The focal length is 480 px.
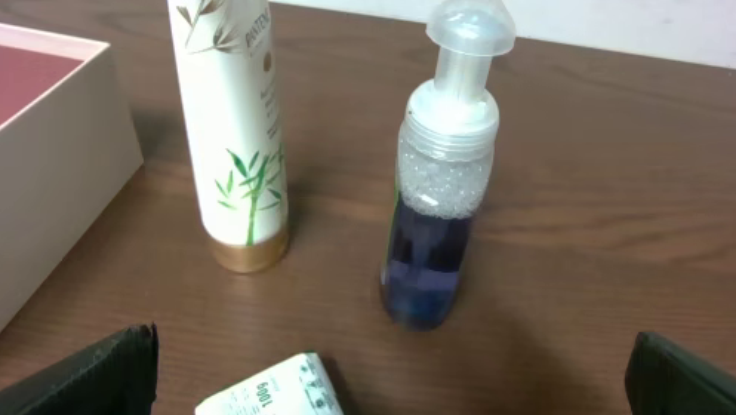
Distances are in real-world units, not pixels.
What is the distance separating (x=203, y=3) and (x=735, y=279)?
364 mm

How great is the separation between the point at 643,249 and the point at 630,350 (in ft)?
0.296

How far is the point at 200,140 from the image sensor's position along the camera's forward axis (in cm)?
22.7

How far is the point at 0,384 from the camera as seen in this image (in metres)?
0.236

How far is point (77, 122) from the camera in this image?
11.18 inches

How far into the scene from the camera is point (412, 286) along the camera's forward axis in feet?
0.820

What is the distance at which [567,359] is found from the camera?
0.871 ft

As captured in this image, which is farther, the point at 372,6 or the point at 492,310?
the point at 372,6

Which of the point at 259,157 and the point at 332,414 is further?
the point at 259,157

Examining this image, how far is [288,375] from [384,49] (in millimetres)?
394

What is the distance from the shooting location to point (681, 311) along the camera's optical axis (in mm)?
294

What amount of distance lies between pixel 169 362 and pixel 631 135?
16.52 inches

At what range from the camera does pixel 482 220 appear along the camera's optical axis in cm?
34.0

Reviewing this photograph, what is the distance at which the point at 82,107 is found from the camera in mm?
284

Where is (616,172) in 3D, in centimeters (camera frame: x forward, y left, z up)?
(39.3, -21.0, 2.9)

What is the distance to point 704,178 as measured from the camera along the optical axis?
15.60 inches

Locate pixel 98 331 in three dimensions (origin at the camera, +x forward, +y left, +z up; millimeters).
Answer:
(258, 141, -65)

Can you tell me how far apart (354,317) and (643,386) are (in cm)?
19.8

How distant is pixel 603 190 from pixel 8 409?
1.279ft

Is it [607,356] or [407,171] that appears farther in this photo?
[607,356]

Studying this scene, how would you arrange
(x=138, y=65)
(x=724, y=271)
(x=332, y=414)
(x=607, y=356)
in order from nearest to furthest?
(x=332, y=414), (x=607, y=356), (x=724, y=271), (x=138, y=65)

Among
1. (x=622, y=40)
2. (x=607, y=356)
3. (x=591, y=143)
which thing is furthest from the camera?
(x=622, y=40)

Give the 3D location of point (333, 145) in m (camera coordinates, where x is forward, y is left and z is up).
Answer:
(0.388, 0.027, 0.050)
